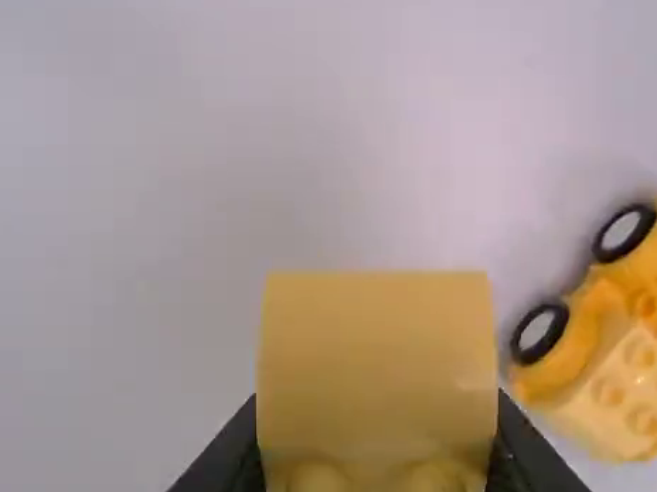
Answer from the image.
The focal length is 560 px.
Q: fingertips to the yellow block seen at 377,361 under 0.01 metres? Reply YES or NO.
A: NO
